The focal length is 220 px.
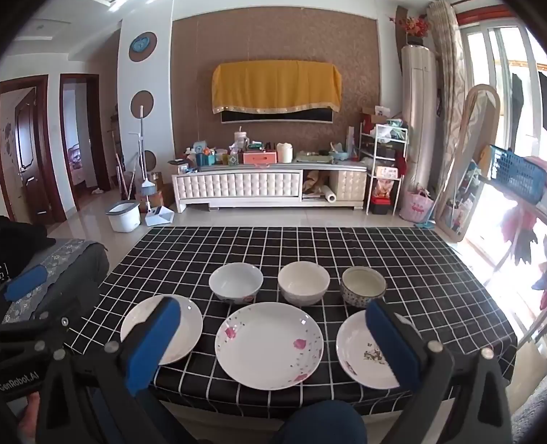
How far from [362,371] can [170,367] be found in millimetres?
334

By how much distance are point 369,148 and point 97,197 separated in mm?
3743

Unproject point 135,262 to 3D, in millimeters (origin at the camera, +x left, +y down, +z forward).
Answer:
(421, 119, 572)

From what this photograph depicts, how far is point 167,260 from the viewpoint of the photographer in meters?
0.589

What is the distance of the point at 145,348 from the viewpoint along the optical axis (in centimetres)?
7.2

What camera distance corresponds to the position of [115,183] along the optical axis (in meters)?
2.977

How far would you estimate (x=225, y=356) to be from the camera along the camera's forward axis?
0.313 m

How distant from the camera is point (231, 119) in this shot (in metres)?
1.861

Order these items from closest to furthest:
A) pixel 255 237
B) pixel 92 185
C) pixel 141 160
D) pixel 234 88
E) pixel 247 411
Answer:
pixel 247 411
pixel 255 237
pixel 141 160
pixel 234 88
pixel 92 185

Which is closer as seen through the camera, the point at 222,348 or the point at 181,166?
the point at 222,348

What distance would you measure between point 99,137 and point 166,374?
382.0 centimetres

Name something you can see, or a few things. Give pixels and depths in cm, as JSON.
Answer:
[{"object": "pink-flower plate", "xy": [269, 346], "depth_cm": 35.0}, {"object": "plain plate", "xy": [189, 326], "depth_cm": 37.5}]

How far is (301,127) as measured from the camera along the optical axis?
1934mm

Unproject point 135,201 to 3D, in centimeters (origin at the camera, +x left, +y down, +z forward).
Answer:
(123.0, -19.8, 170.3)

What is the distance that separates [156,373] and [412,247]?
78.4 cm

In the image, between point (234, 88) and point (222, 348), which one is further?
point (234, 88)

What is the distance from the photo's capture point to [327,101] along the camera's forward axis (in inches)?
68.84

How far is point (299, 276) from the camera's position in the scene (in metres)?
0.488
